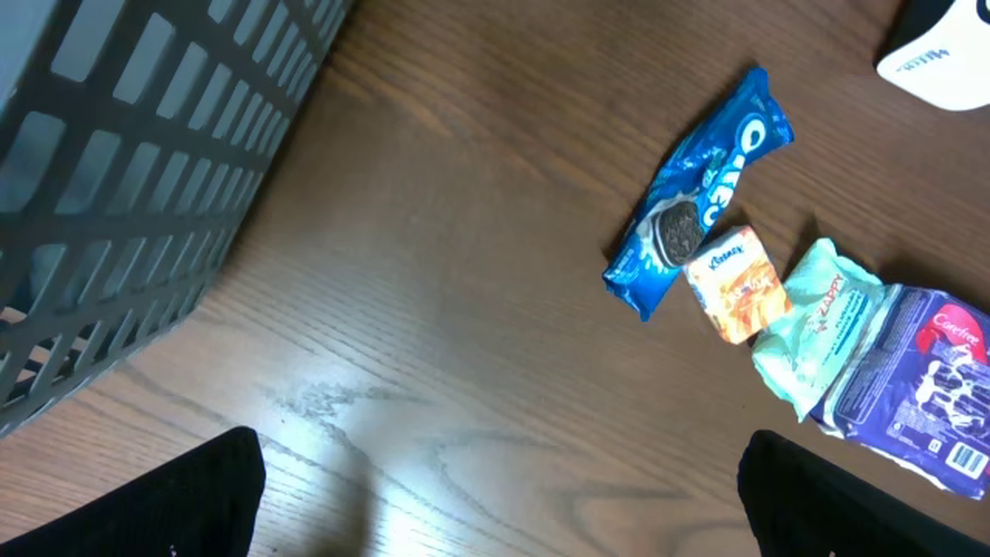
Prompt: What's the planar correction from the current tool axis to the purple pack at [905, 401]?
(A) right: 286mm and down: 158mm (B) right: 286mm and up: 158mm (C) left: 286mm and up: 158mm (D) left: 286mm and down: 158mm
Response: A

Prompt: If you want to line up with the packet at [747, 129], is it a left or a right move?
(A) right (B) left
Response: A

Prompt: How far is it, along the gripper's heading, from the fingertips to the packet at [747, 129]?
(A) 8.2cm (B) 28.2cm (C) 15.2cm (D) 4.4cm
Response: B

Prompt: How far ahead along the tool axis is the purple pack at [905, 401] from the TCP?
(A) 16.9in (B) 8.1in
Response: B

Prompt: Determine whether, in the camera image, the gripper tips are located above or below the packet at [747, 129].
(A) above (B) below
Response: B

